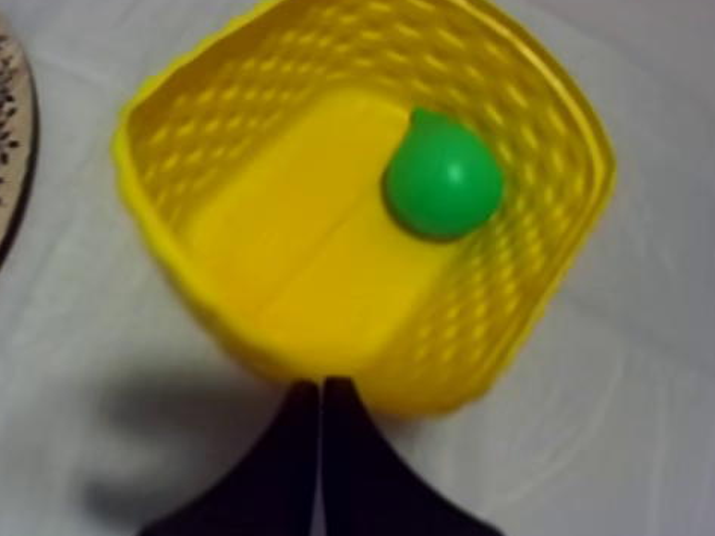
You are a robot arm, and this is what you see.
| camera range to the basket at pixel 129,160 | 7.8 inches |
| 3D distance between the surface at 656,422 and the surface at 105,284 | 13.5 inches |
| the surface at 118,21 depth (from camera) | 13.0 inches |
